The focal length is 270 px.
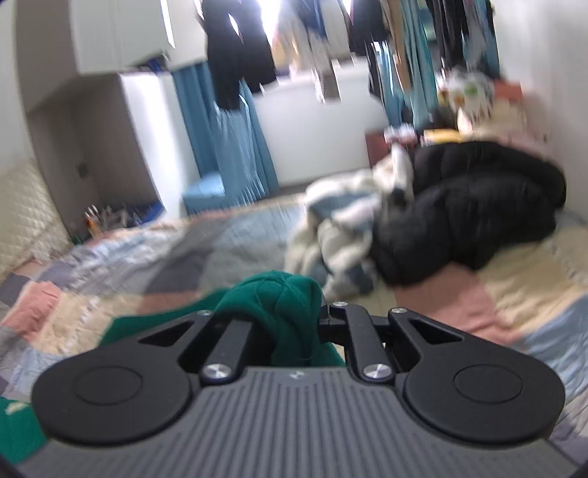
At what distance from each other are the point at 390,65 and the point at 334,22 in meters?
0.499

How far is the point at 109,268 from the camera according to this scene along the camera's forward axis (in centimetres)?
76.7

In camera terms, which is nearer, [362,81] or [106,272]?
[106,272]

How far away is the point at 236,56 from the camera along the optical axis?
114.7 centimetres

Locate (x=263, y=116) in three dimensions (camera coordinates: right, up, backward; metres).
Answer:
(-0.290, 0.926, -2.105)

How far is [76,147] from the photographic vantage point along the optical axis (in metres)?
1.215

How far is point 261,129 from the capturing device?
214.7 cm

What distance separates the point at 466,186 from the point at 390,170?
0.737ft

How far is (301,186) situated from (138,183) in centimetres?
139.5

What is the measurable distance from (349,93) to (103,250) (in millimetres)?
2096

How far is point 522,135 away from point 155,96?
2381mm

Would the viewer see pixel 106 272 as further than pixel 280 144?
No

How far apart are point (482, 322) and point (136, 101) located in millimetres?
1787

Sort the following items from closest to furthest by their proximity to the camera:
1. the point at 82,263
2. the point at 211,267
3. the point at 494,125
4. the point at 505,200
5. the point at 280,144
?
1. the point at 505,200
2. the point at 211,267
3. the point at 82,263
4. the point at 494,125
5. the point at 280,144

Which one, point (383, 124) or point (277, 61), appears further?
point (383, 124)

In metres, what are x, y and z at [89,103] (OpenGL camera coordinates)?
(-1.240, 0.743, -1.127)

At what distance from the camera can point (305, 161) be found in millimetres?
2343

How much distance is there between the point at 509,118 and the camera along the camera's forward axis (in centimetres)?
119.9

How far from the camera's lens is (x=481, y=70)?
1.433 metres

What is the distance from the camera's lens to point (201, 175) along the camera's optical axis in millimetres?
2154

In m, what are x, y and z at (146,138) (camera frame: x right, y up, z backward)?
(-0.907, 0.538, -1.375)

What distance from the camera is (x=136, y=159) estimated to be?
1340mm

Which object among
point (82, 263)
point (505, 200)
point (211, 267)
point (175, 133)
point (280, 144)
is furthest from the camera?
point (280, 144)
